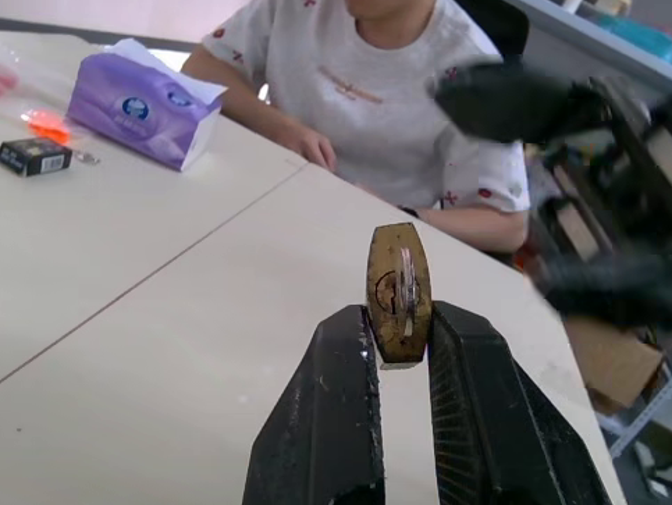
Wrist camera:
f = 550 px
So how far away from us is the brass padlock in this picture?
Roughly 97 mm.

What distance separates the person seen at <366, 56> from the camera?
Roughly 919 mm.

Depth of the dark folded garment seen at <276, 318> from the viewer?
Not visible.

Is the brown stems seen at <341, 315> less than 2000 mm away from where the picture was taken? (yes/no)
Can't see any brown stems.

